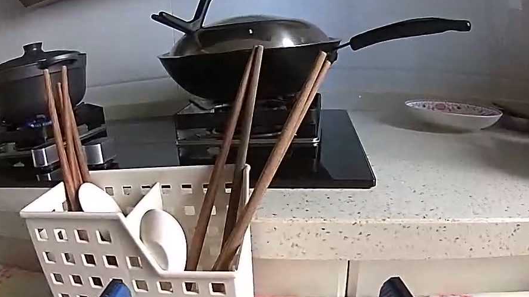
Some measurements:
Question: Compare the black wok with the white spoon located at [162, 233]: which one is closer to the camera? Answer in JSON.
Answer: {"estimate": "white spoon"}

Question: Planning a pinch grasp on the white spoon located at [162, 233]: how wide is it in inches? Answer in JSON.
Answer: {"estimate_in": 0.9}

Question: how far away is the plate from the camera in this shot
Give it in inches. Answer in JSON.
Answer: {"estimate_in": 21.6}

